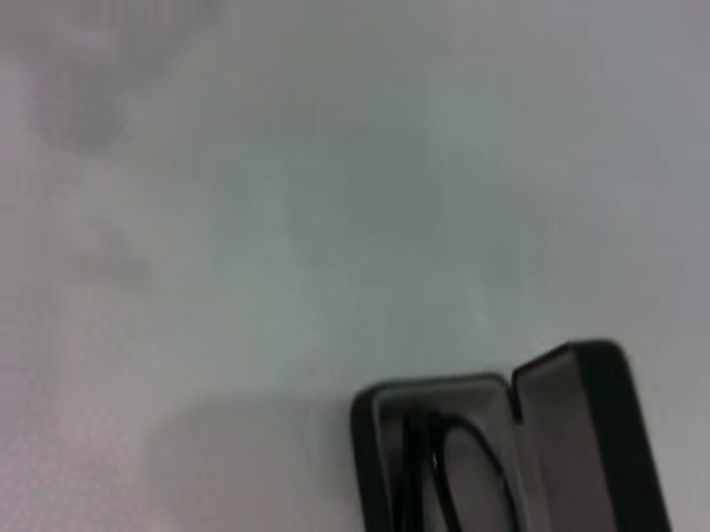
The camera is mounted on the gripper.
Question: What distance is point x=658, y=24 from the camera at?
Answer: From the viewpoint of this photo, point x=658, y=24 is 15.8 inches away.

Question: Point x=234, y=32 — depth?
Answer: The distance from the camera to point x=234, y=32 is 10.3 inches.

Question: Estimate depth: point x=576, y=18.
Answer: The image puts point x=576, y=18 at a depth of 14.3 inches.

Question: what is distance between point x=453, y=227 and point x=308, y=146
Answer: The straight-line distance between point x=453, y=227 and point x=308, y=146 is 2.7 inches.

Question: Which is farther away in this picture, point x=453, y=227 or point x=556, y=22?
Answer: Of point x=453, y=227 and point x=556, y=22, the one sitting further away is point x=556, y=22.

